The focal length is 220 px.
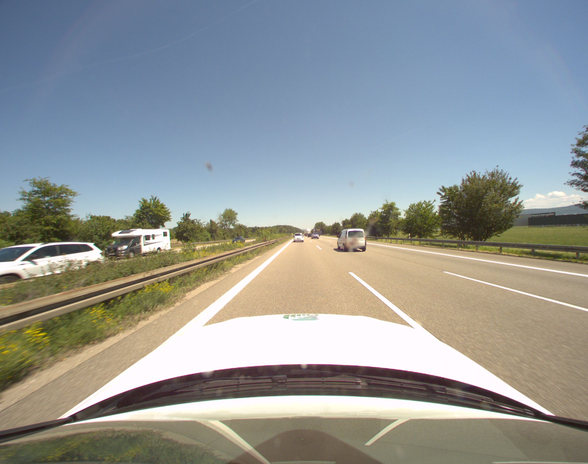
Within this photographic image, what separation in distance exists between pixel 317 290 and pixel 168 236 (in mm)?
25969

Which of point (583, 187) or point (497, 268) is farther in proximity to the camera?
point (583, 187)

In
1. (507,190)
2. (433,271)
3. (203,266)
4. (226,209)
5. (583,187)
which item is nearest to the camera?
(203,266)

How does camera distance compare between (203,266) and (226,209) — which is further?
(226,209)

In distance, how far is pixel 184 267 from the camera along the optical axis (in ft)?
21.1

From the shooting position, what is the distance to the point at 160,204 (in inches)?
1533

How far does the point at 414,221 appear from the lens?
34742 millimetres

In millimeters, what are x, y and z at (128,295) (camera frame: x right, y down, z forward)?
(-3305, 1252, 4296)

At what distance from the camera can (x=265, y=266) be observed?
398 inches

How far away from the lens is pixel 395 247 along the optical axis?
21.5 m

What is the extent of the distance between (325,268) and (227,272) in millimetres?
4004

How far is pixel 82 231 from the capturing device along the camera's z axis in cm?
2593

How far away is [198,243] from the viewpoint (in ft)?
158

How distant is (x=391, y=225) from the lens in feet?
137

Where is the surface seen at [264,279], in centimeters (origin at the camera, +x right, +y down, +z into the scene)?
(-114, 161, 744)

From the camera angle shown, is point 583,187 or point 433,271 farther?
point 583,187

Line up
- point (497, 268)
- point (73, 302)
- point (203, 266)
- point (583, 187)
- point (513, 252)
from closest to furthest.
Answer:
1. point (73, 302)
2. point (203, 266)
3. point (497, 268)
4. point (583, 187)
5. point (513, 252)

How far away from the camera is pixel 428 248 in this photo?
19912 mm

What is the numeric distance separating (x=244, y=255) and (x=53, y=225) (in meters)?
24.1

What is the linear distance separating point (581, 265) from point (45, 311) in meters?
16.8

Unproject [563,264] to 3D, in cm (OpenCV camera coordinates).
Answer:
(1173, 146, 972)

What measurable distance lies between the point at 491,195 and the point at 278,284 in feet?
74.0

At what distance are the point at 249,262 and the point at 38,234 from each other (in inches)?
954
